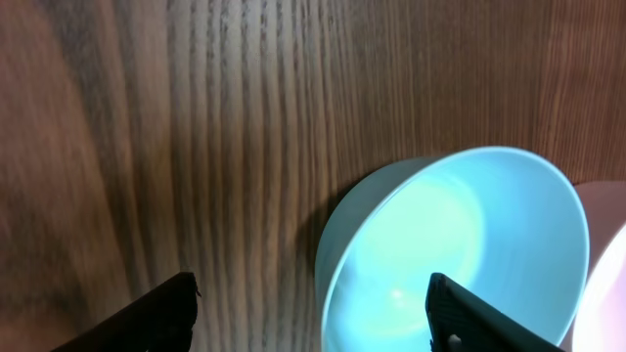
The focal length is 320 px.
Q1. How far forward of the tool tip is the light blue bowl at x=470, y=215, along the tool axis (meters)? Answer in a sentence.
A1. Looking down the gripper's axis, the fingertips are behind the light blue bowl at x=470, y=215 by 0.071 m.

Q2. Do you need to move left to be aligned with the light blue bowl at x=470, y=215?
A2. no

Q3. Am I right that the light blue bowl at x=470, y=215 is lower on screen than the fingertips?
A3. No.

